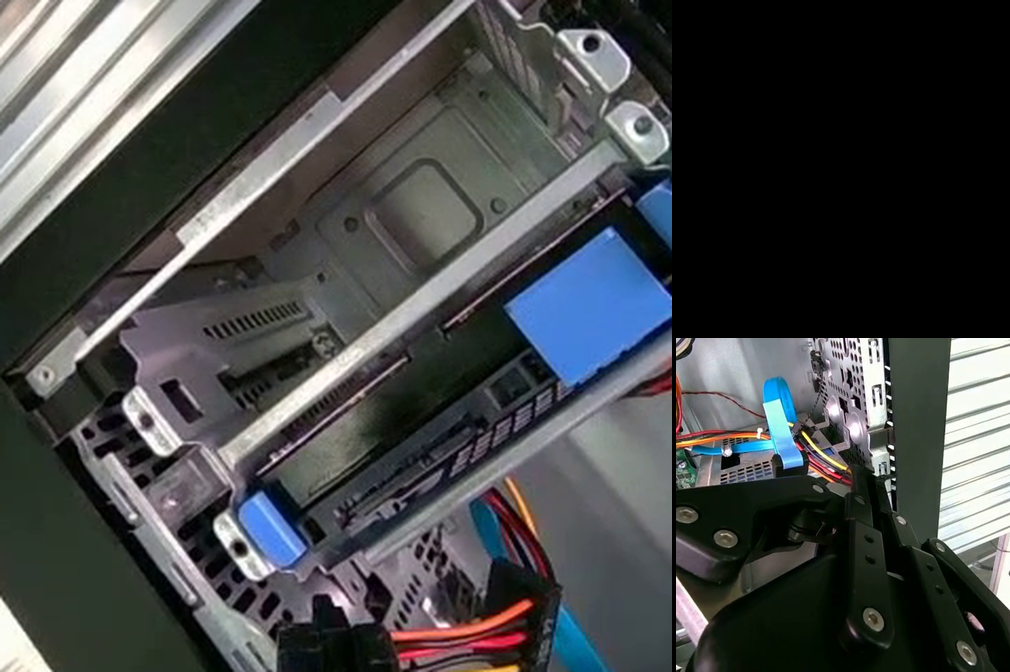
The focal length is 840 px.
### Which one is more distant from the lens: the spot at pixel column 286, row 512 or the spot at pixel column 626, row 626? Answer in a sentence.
Of the pair the spot at pixel column 286, row 512 and the spot at pixel column 626, row 626, the one farther out is the spot at pixel column 626, row 626.

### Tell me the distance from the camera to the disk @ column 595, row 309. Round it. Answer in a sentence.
The z-distance from the camera to the disk @ column 595, row 309 is 16 centimetres.

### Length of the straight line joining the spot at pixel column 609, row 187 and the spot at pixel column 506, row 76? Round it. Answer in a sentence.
The 3D distance between the spot at pixel column 609, row 187 and the spot at pixel column 506, row 76 comes to 15 centimetres.

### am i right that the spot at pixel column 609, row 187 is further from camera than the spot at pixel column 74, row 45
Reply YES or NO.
NO.

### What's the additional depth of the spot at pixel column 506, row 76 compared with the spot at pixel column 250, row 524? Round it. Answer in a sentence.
Taking the spot at pixel column 250, row 524 as the reference, the spot at pixel column 506, row 76 is farther away by 12 centimetres.

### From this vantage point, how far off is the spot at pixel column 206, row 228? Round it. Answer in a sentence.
Looking through the camera, the spot at pixel column 206, row 228 is about 17 centimetres away.

